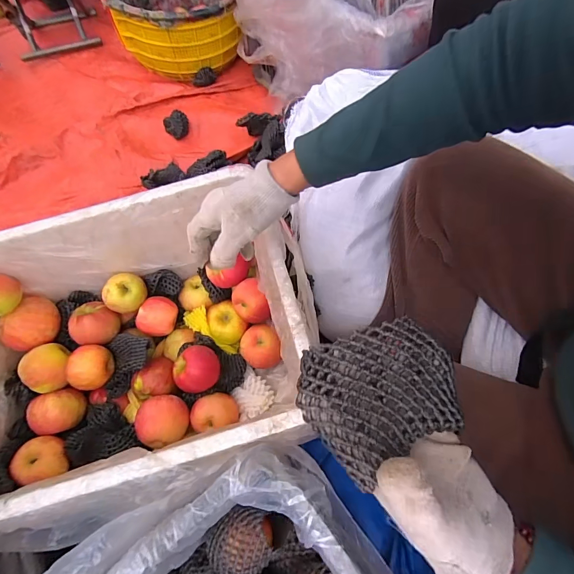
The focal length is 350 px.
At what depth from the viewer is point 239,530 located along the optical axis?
0.375 m

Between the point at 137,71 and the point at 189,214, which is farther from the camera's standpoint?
the point at 137,71

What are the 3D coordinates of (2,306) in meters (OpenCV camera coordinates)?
(-0.409, 0.028, 0.503)

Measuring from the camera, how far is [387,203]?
0.489m

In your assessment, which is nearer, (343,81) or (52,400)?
(52,400)

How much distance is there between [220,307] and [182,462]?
0.309m

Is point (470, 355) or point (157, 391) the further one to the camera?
point (157, 391)

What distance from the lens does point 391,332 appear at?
0.858 feet

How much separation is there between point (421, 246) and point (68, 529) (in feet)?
1.692

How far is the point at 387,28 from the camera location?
575mm

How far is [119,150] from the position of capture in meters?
0.890

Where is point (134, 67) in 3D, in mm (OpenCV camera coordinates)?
(-462, -667, 1065)

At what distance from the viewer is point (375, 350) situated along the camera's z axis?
253 millimetres

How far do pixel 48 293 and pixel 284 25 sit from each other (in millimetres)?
674

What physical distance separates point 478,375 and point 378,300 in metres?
0.157

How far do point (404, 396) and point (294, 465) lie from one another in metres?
0.227

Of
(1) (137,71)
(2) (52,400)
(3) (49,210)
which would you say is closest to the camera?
(2) (52,400)

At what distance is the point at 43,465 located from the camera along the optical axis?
1.591 ft

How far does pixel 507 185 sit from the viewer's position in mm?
399

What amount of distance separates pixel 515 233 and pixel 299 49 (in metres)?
0.558

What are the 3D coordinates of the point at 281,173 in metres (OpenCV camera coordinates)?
(-0.005, -0.107, 0.330)

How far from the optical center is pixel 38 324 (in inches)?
21.64

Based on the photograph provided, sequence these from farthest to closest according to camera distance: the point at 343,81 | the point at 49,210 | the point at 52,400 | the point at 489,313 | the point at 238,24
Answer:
1. the point at 238,24
2. the point at 49,210
3. the point at 343,81
4. the point at 52,400
5. the point at 489,313
